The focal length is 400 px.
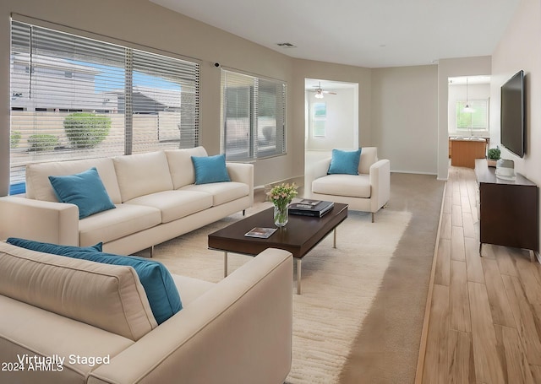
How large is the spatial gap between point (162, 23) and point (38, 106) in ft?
6.62

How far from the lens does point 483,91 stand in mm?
13070

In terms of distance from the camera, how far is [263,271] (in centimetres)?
151

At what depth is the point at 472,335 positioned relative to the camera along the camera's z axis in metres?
2.30

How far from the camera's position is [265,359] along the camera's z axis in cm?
152

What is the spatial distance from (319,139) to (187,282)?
1378 centimetres

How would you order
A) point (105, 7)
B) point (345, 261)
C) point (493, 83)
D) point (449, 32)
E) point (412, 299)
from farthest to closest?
1. point (493, 83)
2. point (449, 32)
3. point (105, 7)
4. point (345, 261)
5. point (412, 299)

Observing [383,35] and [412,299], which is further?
[383,35]

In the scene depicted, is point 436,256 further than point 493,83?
No

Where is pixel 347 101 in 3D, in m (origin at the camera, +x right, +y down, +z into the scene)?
(2.76, -3.23, 14.34)

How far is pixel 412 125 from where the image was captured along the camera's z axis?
977 cm

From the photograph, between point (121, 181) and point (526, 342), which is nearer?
point (526, 342)

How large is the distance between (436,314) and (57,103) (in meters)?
3.79

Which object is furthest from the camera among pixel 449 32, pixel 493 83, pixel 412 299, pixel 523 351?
pixel 493 83

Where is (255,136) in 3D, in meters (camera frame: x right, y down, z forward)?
(-0.27, -1.03, 7.42)

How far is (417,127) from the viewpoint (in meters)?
9.74

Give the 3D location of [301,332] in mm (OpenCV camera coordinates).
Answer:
(179, 816, 2336)

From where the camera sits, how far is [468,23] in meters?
5.76

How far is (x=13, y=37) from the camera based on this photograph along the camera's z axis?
3.48m

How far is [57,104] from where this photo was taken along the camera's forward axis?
3.91m

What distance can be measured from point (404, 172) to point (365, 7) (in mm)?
5586

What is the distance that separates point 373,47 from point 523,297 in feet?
19.1

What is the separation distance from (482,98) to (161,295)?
47.0 feet
